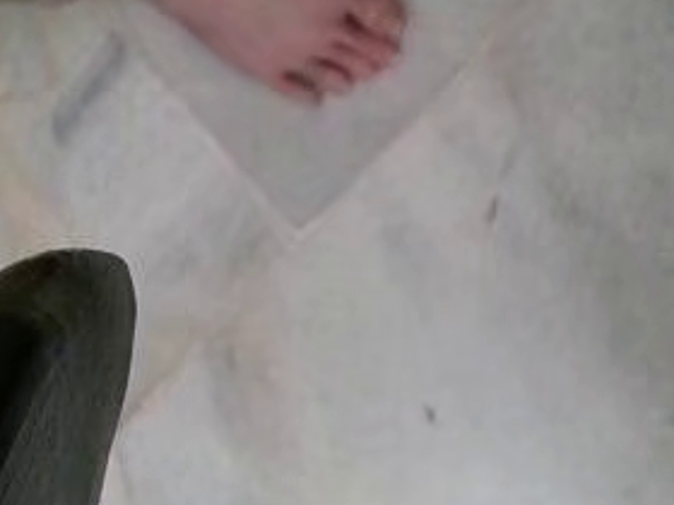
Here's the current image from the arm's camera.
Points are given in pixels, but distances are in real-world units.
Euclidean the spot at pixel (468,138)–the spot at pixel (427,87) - 43 millimetres
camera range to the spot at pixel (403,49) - 643 millimetres
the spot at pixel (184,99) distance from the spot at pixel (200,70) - 25 millimetres
